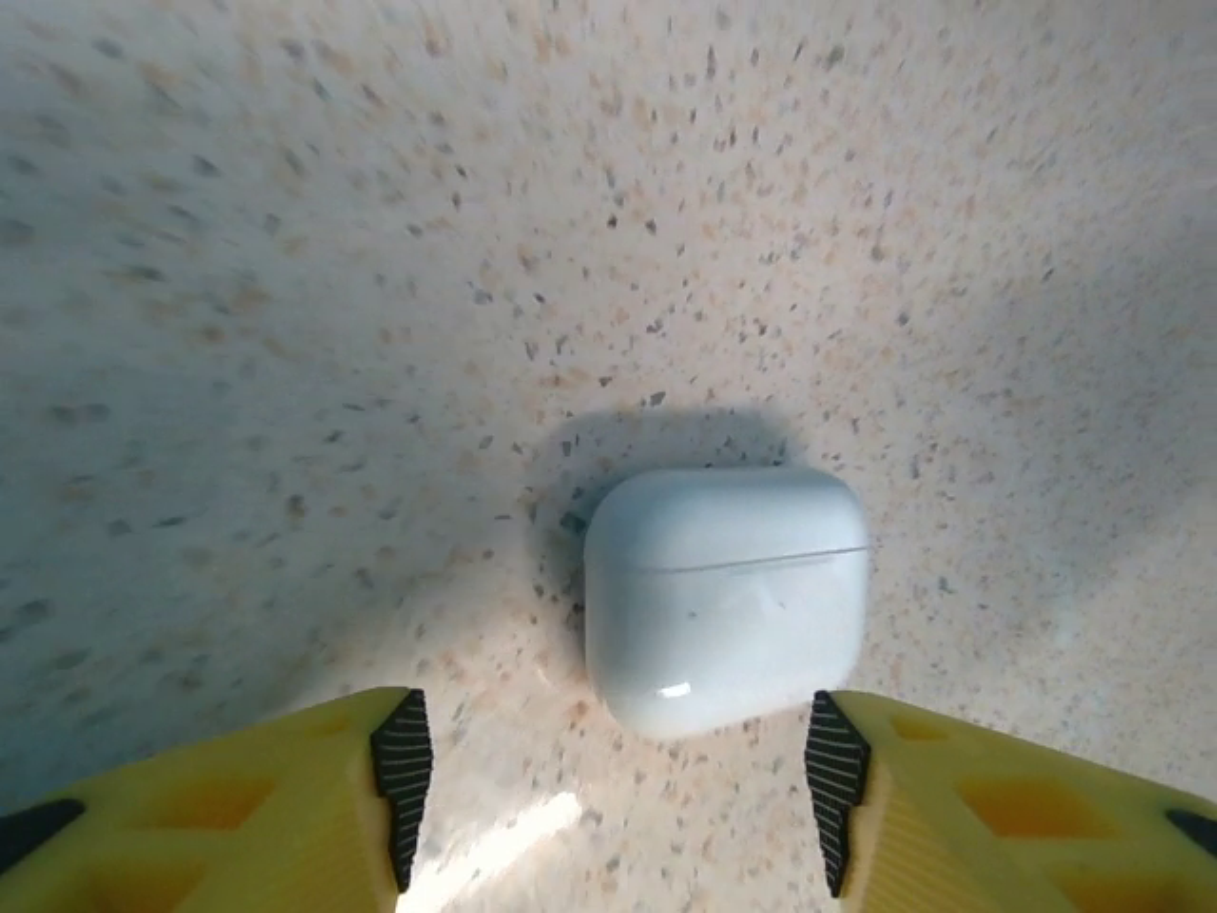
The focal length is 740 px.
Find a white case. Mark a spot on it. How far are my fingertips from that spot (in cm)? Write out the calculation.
Where the fingertips would meet: pixel (618, 727), depth ~ 9.3 cm
White case: pixel (723, 600), depth ~ 11.8 cm
Forward = object depth - fingertip depth = 11.8 - 9.3 = 2.5 cm
Right of the fingertips ~ 1.7 cm
Down from the fingertips ~ -1.1 cm
Total distance = sqrt(forward**2 + right**2 + down**2) = sqrt(2.5**2 + 1.7**2 + (-1.1)**2) = 3.2 cm
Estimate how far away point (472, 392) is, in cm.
11.6
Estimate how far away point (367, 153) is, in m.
0.107
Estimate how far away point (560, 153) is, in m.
0.124
